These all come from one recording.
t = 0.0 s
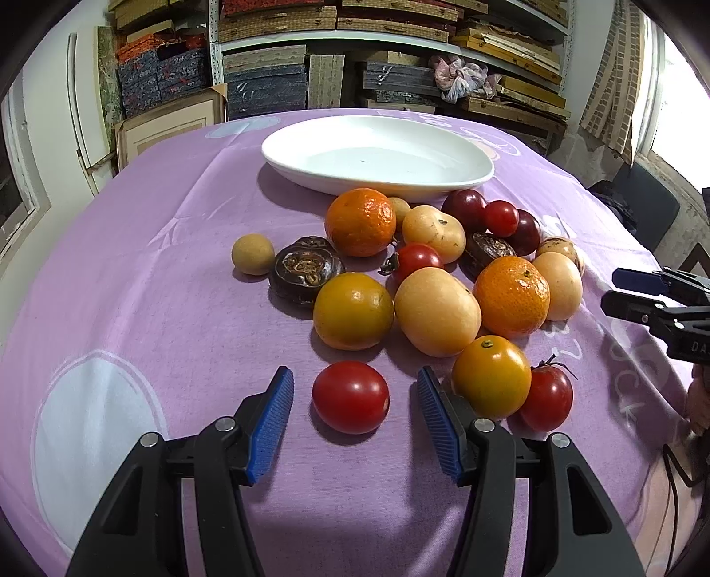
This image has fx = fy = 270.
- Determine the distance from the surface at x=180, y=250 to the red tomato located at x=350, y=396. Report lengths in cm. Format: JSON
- {"estimate_cm": 18.4}
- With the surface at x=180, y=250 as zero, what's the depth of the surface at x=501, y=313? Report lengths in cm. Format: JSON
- {"estimate_cm": -6.1}
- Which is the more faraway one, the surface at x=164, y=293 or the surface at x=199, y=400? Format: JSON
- {"estimate": "surface at x=164, y=293"}
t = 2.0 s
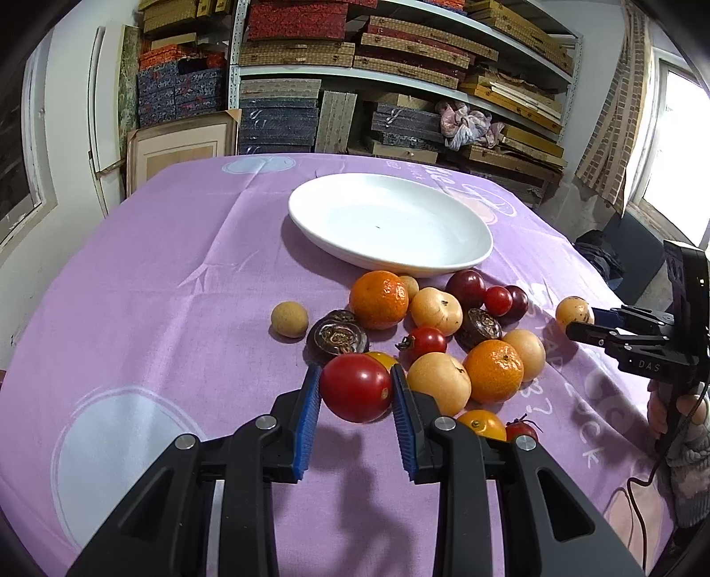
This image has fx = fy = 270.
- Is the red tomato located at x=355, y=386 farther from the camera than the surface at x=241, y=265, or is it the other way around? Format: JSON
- {"estimate": "surface at x=241, y=265"}
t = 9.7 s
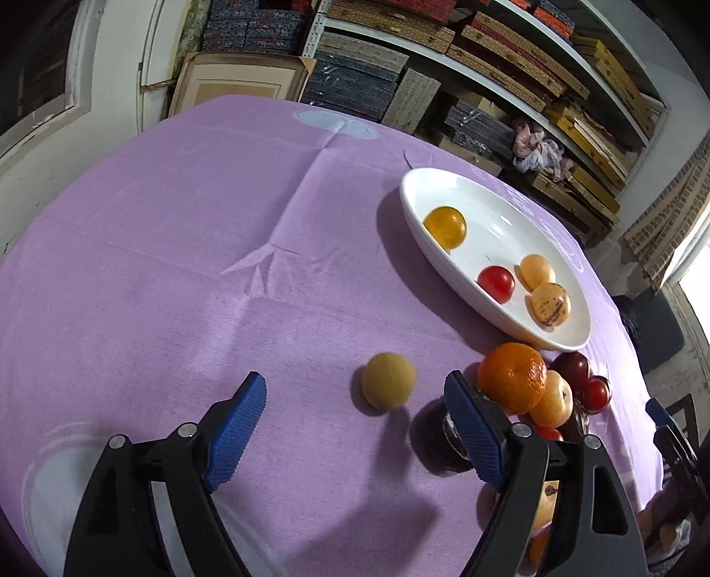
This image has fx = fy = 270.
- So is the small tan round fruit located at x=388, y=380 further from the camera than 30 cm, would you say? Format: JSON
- {"estimate": false}
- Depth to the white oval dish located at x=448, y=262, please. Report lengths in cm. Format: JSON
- {"estimate_cm": 17.3}
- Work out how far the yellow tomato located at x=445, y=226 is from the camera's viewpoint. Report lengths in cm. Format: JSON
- {"estimate_cm": 20.6}
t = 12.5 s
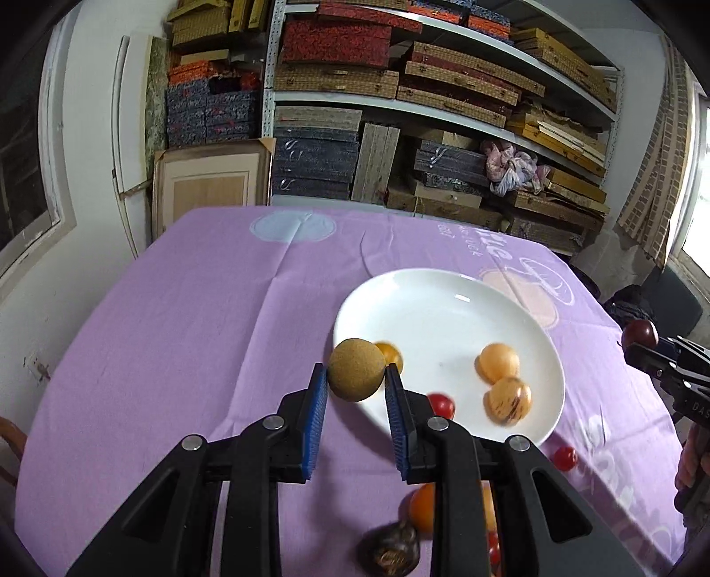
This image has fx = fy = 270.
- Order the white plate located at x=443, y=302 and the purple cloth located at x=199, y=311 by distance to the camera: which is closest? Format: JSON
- {"estimate": "purple cloth"}
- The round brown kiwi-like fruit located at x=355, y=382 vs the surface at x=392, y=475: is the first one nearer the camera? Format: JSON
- {"estimate": true}
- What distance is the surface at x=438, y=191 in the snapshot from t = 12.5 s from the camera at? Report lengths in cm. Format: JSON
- {"estimate_cm": 118.3}
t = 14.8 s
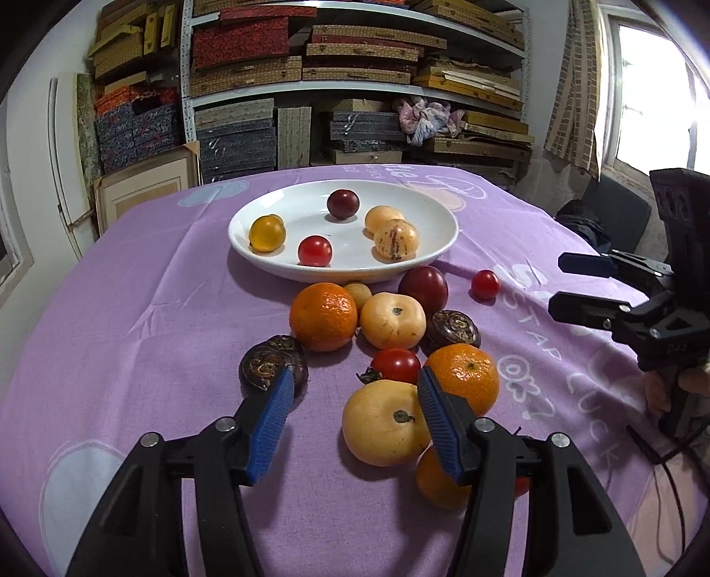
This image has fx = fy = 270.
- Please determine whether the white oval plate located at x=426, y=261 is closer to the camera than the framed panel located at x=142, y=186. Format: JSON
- {"estimate": true}
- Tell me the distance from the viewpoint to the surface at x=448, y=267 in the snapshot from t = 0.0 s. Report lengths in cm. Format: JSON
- {"estimate_cm": 17.9}
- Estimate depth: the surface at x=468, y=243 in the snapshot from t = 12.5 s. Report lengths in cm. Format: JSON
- {"estimate_cm": 53.4}
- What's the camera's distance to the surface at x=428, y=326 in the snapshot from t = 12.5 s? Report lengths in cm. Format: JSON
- {"estimate_cm": 31.0}
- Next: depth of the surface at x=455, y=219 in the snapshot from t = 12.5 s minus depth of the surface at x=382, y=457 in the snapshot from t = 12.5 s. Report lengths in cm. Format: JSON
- {"estimate_cm": 106.3}
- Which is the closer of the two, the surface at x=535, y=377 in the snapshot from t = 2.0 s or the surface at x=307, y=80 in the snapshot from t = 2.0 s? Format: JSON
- {"estimate": "surface at x=535, y=377 in the snapshot from t = 2.0 s"}
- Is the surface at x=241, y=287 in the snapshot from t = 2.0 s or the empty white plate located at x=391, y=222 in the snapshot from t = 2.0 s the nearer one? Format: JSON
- {"estimate": "surface at x=241, y=287 in the snapshot from t = 2.0 s"}
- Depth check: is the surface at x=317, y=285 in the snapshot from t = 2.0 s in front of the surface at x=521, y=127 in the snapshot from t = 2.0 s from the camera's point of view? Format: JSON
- {"estimate": true}
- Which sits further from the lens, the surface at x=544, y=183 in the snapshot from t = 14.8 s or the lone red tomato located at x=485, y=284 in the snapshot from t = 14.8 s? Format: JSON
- {"estimate": "surface at x=544, y=183 in the snapshot from t = 14.8 s"}
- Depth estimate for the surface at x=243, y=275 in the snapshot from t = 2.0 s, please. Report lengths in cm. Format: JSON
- {"estimate_cm": 24.8}
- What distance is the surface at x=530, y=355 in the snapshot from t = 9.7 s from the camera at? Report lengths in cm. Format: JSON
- {"estimate_cm": 13.9}
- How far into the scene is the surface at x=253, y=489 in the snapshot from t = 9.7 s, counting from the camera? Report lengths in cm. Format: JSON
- {"estimate_cm": 9.2}
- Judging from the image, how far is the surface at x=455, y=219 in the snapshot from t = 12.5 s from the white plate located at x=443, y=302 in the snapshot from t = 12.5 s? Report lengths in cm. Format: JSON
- {"estimate_cm": 107.7}
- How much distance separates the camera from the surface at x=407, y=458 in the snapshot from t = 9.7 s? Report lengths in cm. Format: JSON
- {"estimate_cm": 12.2}
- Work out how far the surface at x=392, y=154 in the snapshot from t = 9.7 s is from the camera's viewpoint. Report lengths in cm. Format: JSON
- {"estimate_cm": 38.5}
